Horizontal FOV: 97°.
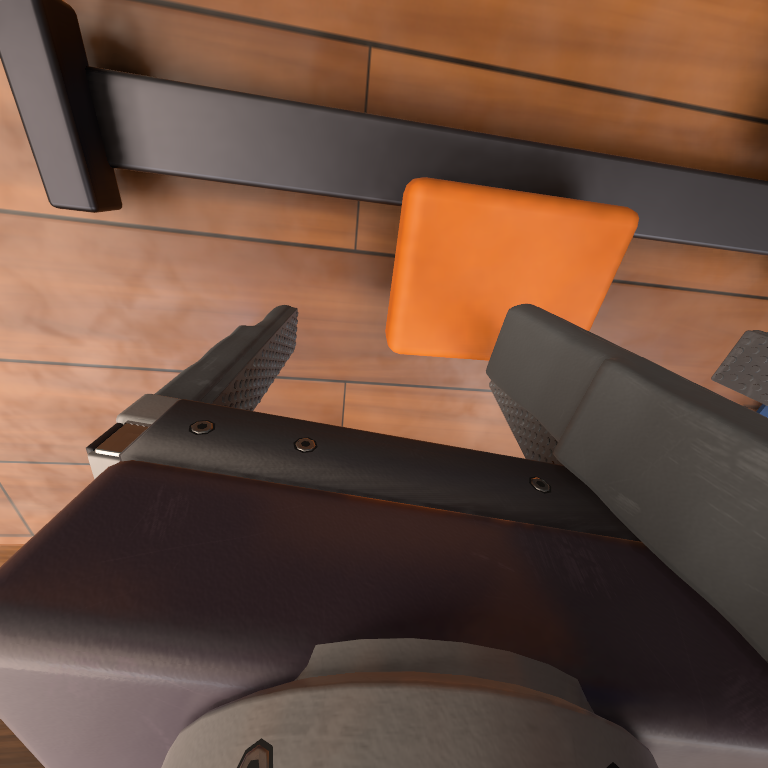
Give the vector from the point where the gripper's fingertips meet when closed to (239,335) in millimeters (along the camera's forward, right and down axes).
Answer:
(-52, -64, 0)

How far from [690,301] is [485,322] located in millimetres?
197

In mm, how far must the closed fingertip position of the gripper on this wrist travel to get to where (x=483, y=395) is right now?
135

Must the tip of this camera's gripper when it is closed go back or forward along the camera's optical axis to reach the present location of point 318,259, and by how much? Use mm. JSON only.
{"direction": "forward", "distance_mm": 38}

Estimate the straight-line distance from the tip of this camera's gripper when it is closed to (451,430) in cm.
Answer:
14.8

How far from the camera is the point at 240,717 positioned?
3.3cm

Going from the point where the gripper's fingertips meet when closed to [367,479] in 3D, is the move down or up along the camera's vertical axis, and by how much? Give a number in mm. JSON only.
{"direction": "down", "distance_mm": 37}

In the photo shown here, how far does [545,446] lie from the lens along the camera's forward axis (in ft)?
0.414

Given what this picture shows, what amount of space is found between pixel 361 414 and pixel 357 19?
0.790ft

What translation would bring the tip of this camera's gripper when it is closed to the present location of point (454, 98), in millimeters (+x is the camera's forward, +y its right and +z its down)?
(1, 31, -137)

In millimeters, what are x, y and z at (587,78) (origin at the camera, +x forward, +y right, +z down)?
(185, 112, -168)

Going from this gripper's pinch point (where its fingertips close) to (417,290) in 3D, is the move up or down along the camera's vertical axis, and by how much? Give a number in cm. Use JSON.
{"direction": "up", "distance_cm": 2.9}

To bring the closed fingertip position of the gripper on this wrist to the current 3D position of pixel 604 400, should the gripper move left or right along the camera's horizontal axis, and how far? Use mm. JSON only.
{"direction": "right", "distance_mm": 35}

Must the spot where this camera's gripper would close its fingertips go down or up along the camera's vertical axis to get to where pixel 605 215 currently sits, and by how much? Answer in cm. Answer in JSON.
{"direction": "up", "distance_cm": 6.3}

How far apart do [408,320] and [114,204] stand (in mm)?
168

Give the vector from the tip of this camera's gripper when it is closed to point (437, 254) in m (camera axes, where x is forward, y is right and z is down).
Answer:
(-0.018, 0.019, -0.045)

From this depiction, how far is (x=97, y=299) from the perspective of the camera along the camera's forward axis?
0.224 meters

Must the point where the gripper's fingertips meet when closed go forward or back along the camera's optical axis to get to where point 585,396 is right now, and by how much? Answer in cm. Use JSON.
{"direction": "back", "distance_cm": 11.5}

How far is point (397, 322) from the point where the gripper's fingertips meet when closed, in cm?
1.4

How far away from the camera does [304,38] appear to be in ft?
0.552
